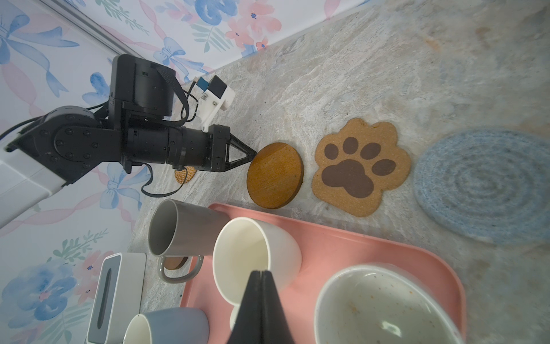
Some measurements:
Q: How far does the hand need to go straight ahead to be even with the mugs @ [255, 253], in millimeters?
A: 135 millimeters
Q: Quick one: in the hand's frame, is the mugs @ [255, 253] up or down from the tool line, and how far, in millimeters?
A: 133 millimeters down
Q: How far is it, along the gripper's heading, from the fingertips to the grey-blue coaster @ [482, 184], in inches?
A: 3.7 inches
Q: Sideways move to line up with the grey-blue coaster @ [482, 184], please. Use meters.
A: 0.213 meters to the right
